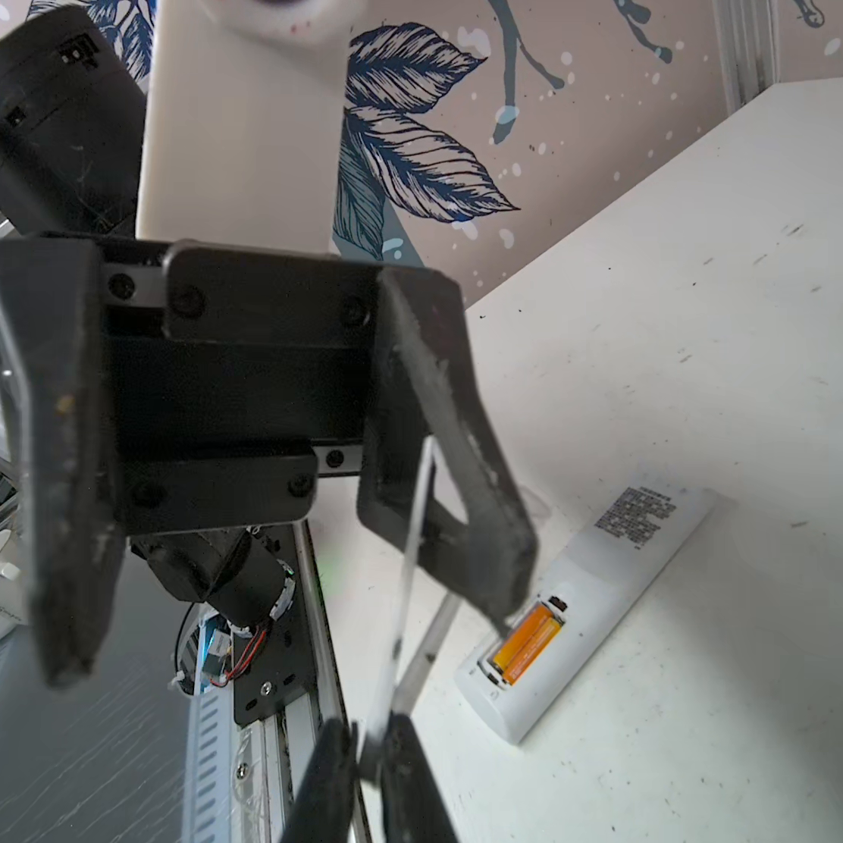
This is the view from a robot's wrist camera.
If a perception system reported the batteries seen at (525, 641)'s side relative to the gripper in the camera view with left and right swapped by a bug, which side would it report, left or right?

Left.

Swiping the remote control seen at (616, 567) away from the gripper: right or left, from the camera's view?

Right.

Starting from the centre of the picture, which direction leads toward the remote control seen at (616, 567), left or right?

Right.

